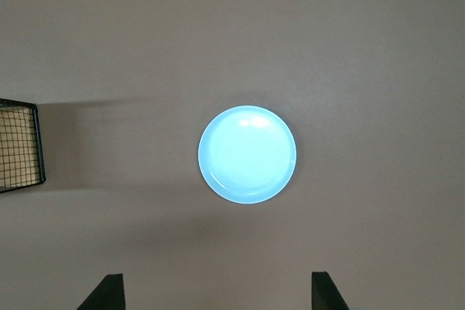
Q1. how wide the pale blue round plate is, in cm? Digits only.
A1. 18.5

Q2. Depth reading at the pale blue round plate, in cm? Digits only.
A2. 61.0

